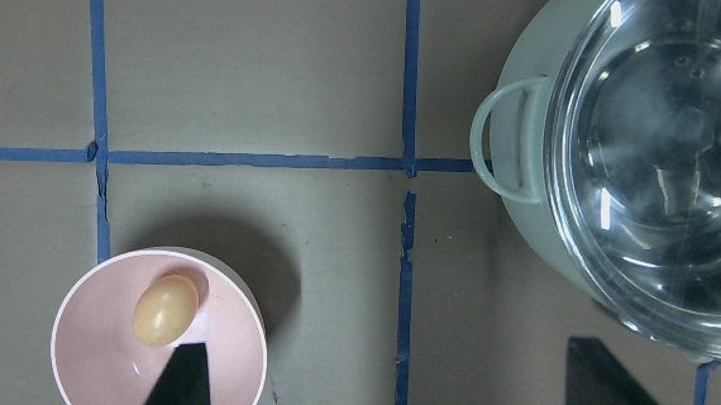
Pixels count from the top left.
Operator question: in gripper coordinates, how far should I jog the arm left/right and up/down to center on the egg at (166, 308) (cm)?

left: 13.9 / down: 9.1

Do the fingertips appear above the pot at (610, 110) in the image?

Nope

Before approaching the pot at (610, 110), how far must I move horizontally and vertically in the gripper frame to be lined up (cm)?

right: 17.3 / up: 5.3

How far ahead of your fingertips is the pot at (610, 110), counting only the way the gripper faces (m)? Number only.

0.252

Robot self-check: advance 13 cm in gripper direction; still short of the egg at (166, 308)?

Yep

